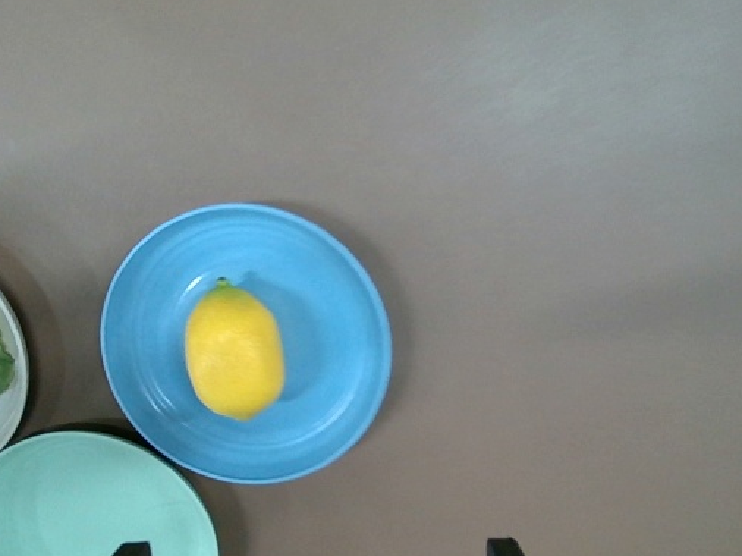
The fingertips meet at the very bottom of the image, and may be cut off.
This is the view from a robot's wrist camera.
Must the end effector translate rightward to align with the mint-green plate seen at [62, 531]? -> No
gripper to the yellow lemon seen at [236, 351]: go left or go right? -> Confirmed: left.
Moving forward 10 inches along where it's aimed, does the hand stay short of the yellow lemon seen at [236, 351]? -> No
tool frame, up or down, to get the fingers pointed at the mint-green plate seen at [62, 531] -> Shift down.
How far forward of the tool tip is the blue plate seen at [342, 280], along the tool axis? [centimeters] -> Around 22.1 centimeters forward.
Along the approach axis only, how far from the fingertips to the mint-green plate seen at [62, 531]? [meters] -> 0.265 meters along the approach axis.
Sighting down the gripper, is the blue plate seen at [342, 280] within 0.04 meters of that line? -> No
